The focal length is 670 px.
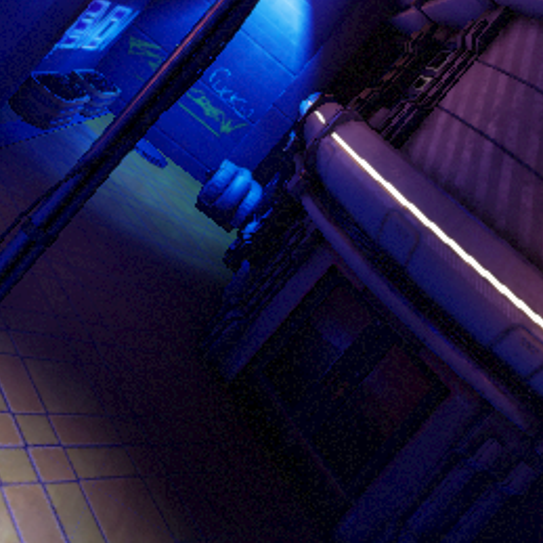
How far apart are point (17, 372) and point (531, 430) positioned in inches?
242

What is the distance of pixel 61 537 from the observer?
22.9 ft

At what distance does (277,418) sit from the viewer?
11126 millimetres

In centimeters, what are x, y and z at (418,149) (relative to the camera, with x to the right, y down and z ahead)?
(237, -196, 1032)

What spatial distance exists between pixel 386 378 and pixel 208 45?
310 inches

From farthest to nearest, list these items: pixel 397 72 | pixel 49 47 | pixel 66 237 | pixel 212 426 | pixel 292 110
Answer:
pixel 292 110
pixel 397 72
pixel 49 47
pixel 66 237
pixel 212 426

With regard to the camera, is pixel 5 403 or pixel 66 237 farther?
pixel 66 237

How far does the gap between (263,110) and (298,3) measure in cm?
352

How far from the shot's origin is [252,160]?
822 inches

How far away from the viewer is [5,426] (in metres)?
7.59

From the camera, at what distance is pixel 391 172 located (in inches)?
358

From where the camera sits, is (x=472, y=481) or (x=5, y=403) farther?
(x=472, y=481)

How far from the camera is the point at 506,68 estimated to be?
9.56 metres

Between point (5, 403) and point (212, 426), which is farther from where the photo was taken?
point (212, 426)

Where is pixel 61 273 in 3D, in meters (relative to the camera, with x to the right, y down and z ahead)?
(-3.05, -0.09, 10.87)

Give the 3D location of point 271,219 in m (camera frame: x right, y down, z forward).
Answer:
(0.09, -1.36, 16.41)

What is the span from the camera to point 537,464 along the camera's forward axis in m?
9.22

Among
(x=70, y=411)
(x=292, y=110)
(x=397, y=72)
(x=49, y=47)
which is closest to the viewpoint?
(x=70, y=411)

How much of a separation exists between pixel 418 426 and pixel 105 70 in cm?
1540

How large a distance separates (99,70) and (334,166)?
1306 cm

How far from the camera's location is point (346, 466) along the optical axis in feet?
33.9

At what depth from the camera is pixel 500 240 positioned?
828cm

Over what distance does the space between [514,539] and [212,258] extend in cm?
900
